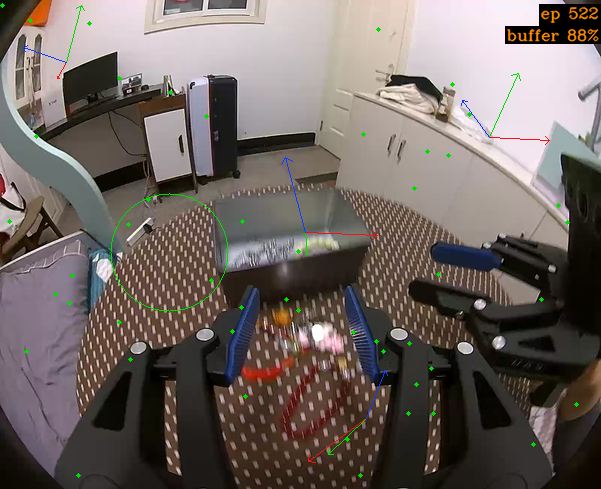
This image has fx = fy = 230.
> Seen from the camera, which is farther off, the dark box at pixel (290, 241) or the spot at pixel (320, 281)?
the dark box at pixel (290, 241)
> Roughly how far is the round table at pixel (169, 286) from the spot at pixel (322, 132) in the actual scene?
around 2421 mm
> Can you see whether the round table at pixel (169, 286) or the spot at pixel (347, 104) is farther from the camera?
the spot at pixel (347, 104)
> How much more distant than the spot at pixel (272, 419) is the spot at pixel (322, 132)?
around 2186 mm
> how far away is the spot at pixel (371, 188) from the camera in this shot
around 1277 mm
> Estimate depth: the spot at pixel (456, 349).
around 62 mm
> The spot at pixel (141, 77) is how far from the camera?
around 1131 mm
